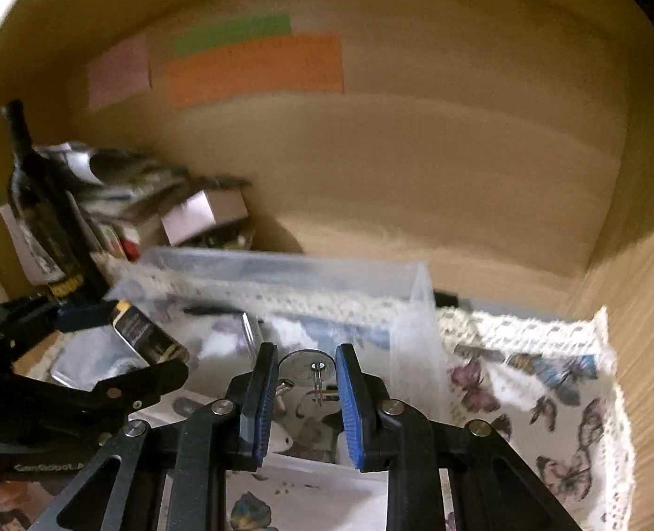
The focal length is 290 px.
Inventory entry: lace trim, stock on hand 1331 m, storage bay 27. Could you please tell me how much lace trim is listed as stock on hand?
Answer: 1331 m
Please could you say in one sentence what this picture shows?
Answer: It shows a black robotic gripper over a clear plastic container of small items on a lace-edged butterfly cloth, with a dark bottle off to the left.
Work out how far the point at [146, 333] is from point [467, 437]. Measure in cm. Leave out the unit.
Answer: 16.8
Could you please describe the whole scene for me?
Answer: A black two-fingered gripper reaches towards a clear plastic container holding small items, set on a butterfly-patterned cloth with lace edging. A dark bottle and a pile of assorted items stand to the left. Behind them is a plain tan surface with pink, green and orange pieces stuck to it.
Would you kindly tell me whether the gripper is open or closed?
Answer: It is open.
